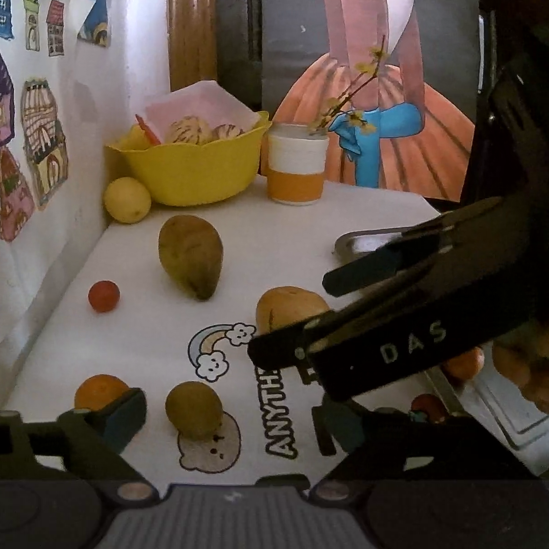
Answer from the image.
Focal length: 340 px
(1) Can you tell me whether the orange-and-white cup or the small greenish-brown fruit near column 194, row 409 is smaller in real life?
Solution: the small greenish-brown fruit
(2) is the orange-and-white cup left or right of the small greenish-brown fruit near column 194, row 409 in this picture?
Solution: right
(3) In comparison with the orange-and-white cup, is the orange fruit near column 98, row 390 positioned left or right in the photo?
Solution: left
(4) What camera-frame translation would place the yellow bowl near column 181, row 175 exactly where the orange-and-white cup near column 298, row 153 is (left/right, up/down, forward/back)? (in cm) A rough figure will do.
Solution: right: 14 centimeters, then up: 4 centimeters, then forward: 2 centimeters
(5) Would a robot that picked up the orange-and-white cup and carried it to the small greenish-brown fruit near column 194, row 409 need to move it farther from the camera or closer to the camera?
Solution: closer
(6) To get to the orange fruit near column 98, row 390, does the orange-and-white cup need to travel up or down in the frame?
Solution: down
